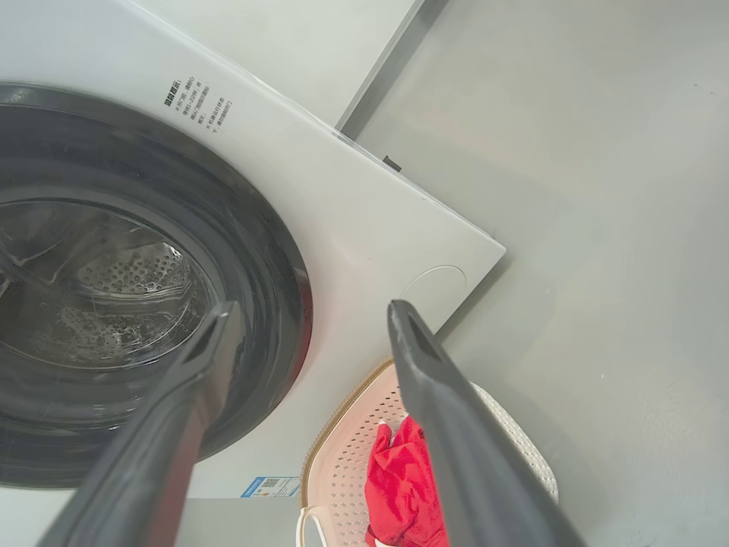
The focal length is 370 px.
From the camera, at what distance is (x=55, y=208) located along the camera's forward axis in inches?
12.71

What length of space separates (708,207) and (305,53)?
0.81m

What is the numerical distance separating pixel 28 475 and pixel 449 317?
2.047 feet

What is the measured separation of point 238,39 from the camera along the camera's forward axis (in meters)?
0.82

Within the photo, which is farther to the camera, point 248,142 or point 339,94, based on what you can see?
point 339,94

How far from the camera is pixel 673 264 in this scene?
16.37 inches

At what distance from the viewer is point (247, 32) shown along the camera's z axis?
2.697ft

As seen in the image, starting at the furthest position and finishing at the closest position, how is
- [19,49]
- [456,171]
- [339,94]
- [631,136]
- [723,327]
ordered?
[339,94] → [456,171] → [631,136] → [723,327] → [19,49]

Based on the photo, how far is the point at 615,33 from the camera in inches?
22.47

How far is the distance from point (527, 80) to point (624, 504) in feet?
2.05

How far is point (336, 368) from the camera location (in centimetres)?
53.4

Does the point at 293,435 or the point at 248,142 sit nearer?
the point at 248,142

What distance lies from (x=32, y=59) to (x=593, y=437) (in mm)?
610

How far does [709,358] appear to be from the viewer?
36.4 centimetres

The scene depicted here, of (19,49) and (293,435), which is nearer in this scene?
(19,49)

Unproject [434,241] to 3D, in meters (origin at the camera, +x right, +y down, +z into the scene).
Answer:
(0.087, -0.040, 0.492)

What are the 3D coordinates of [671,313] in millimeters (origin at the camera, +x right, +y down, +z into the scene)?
(310, 41, 401)

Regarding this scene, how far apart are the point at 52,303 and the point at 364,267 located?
0.36 meters

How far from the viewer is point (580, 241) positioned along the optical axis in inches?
19.77

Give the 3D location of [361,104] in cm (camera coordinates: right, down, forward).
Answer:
(-1.3, -46.8, 108.7)

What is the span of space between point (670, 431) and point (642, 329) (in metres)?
0.10

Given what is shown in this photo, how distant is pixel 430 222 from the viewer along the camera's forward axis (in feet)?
1.56

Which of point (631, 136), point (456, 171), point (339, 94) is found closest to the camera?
point (631, 136)
